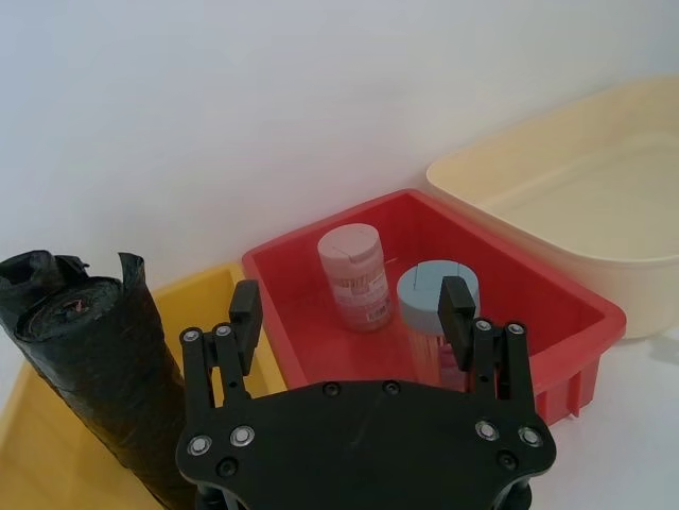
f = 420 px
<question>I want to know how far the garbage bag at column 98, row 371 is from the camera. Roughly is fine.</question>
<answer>16 centimeters.</answer>
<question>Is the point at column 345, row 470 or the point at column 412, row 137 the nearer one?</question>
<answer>The point at column 345, row 470.</answer>
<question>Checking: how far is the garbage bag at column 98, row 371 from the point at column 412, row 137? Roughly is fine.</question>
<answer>36 centimeters.</answer>
